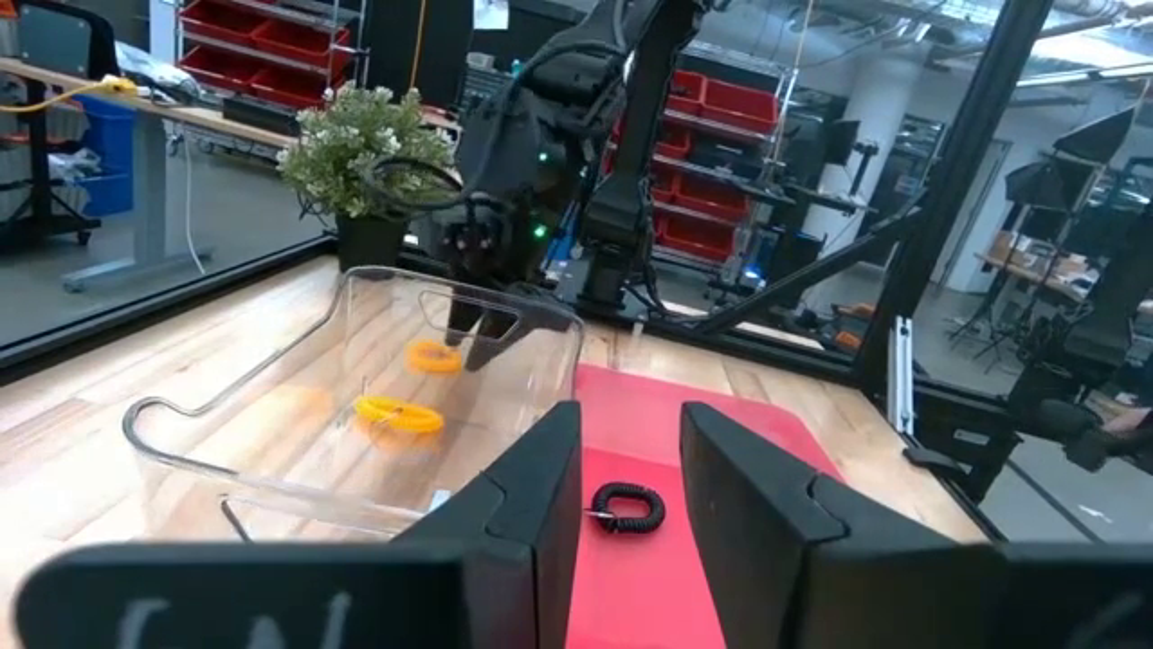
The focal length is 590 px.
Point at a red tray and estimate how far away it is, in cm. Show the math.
Location: (739, 107)
Endpoints: (704, 99), (776, 115)
Size in the image = √((776 - 704)² + (115 - 99)²) = 74 px
True size ≈ 48.1 cm
Distance from the camera = focal length · true size / size in the image = 590 · 48.1 / 74 = 383.5 cm
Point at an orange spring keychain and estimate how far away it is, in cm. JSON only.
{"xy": [435, 359], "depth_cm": 46.3}
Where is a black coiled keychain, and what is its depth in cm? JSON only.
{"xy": [618, 489], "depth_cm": 41.9}
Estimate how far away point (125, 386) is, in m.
0.40
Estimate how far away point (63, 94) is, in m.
1.93
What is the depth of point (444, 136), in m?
0.72
